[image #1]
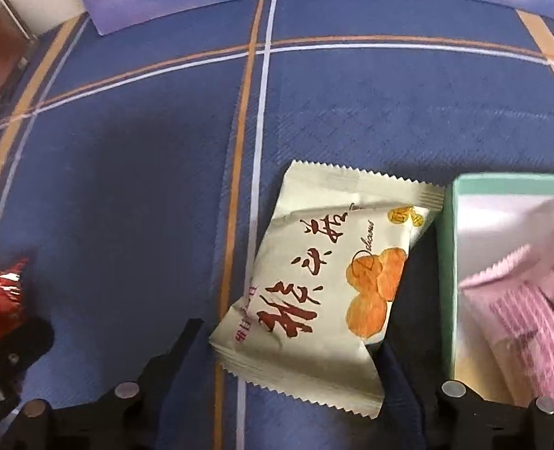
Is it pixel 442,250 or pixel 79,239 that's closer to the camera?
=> pixel 442,250
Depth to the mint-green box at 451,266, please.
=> about 3.8 inches
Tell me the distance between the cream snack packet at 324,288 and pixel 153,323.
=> about 3.2 inches
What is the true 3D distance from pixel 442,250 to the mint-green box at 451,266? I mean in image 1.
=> about 0.7 inches
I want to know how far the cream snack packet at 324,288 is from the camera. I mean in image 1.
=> about 4.1 inches
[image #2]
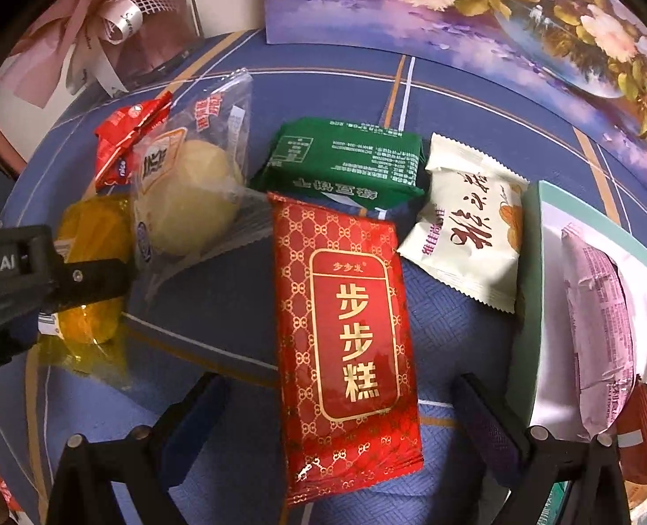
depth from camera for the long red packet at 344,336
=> about 3.5 inches
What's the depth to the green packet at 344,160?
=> about 4.6 inches
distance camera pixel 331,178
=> about 4.5 inches
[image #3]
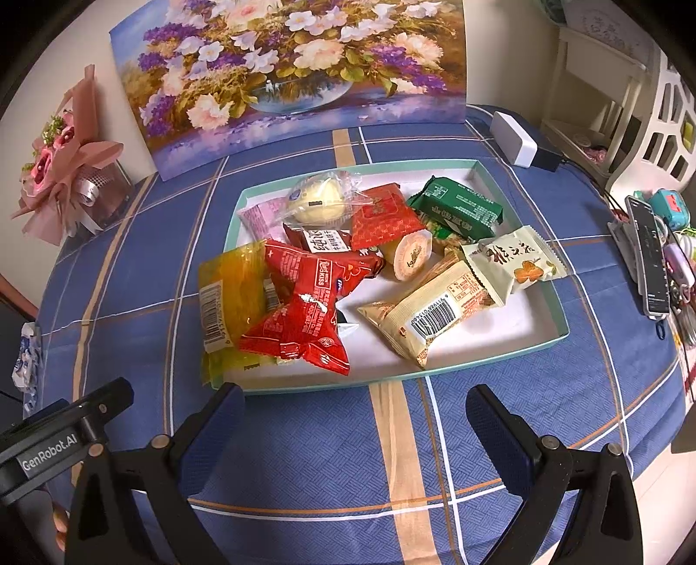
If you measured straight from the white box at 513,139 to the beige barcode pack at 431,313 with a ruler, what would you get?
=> about 12.9 inches
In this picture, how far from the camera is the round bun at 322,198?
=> about 8.6 inches
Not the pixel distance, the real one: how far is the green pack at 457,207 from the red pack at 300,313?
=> about 6.2 inches
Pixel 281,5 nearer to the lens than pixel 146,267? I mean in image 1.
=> no
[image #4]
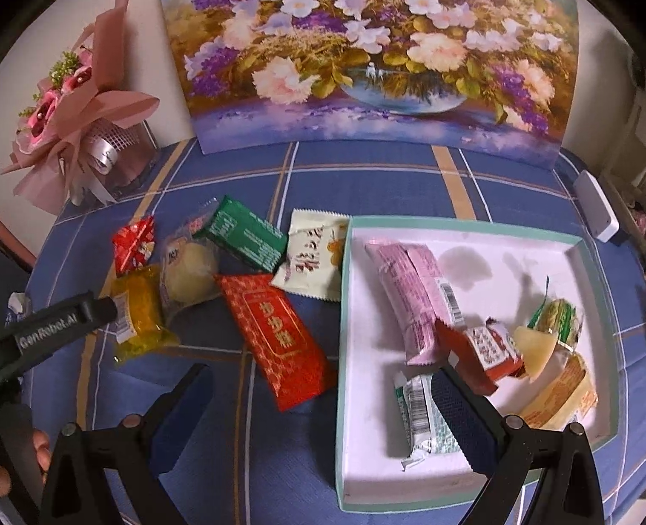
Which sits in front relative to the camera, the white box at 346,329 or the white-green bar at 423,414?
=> the white-green bar
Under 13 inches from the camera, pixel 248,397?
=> yes
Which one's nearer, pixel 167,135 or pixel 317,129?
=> pixel 317,129
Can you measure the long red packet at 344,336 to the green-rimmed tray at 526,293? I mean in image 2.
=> about 3.3 inches
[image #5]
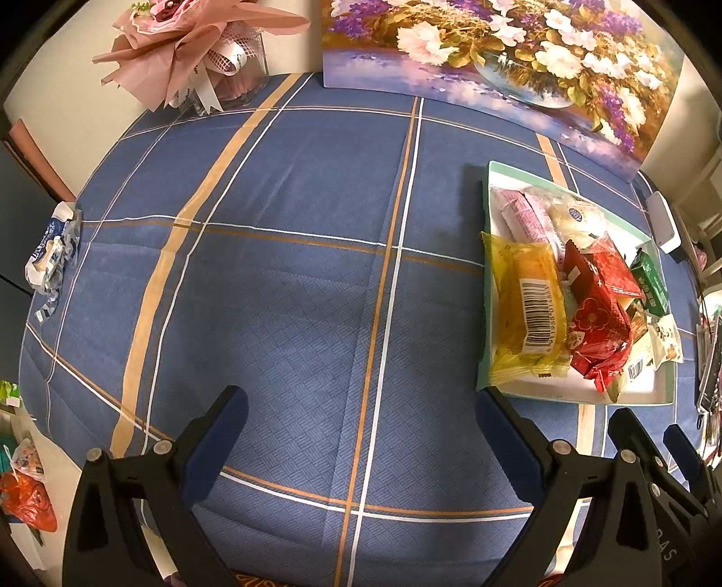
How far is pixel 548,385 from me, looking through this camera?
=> about 7.6 inches
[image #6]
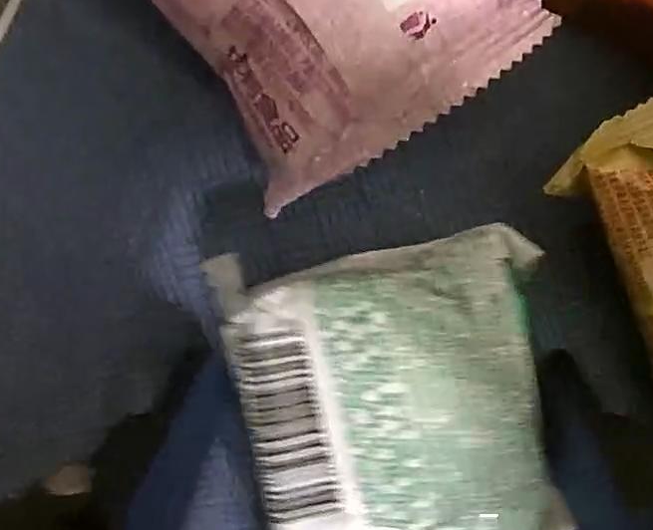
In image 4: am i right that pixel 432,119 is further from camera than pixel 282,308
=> yes
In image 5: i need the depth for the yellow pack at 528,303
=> about 6.0 inches
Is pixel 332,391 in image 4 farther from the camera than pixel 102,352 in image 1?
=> yes
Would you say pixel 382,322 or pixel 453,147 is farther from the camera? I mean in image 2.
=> pixel 453,147
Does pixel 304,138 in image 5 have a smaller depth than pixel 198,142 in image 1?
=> no
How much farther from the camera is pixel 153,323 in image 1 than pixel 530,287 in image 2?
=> 1.7 inches
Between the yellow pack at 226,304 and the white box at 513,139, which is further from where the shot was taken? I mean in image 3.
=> the white box
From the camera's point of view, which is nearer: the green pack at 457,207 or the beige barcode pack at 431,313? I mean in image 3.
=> the beige barcode pack
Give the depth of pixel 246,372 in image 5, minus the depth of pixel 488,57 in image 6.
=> 4.0 inches
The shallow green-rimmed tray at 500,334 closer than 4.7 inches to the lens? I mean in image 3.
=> no
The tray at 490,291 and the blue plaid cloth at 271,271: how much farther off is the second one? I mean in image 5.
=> about 1.7 inches
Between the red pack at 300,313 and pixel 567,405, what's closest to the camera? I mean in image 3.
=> the red pack at 300,313
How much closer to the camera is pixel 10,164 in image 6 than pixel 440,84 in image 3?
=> 7.7 inches
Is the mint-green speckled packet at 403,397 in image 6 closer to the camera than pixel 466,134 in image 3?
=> yes
